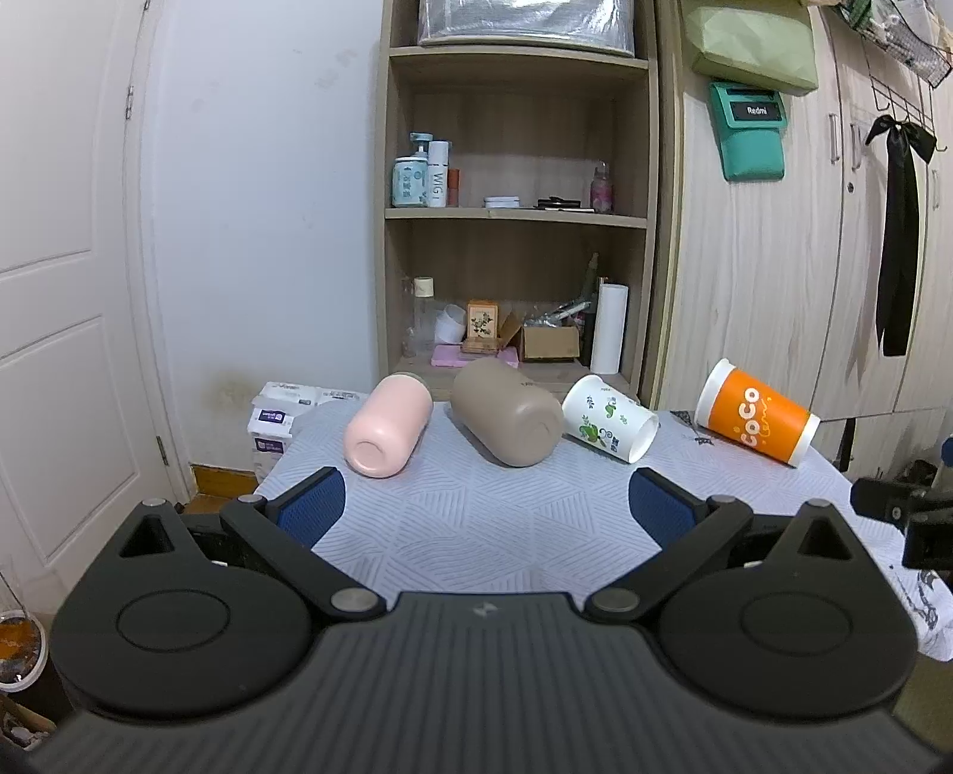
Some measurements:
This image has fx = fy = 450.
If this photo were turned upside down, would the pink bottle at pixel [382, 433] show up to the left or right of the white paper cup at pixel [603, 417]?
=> right
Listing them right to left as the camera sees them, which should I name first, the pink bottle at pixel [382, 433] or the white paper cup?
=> the white paper cup
